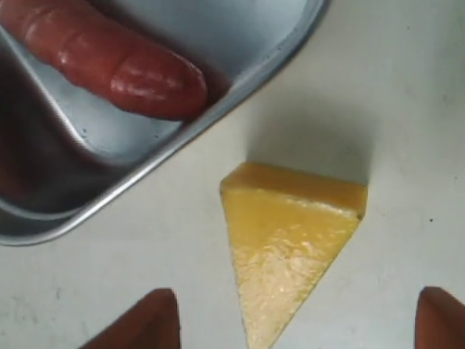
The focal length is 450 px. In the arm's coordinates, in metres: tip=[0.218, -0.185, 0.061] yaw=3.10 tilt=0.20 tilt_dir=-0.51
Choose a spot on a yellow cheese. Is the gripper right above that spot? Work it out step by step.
Yellow cheese: at (288, 241)
Spot straight below the gripper: (314, 272)
Error right in the image: about -0.008 m
Error up in the image: about 0.010 m
Image right, in the arm's axes = (cos(yaw), sin(yaw)) = (cos(3.10), sin(3.10)) = (-0.999, 0.042)
Image up, in the arm's axes = (-sin(yaw), cos(yaw)) = (-0.042, -0.999)
Move = error right * image right + error up * image up = -0.008 * (-0.999, 0.042) + 0.010 * (-0.042, -0.999) = (0.008, -0.010) m
Target = tip + move = (0.218, -0.185) + (0.008, -0.010) = (0.226, -0.195) m
Distance to move = sqrt(0.008^2 + (-0.010)^2) = 0.013 m
Lined up (within 0.02 m)? 0.013 < 0.02, so yes
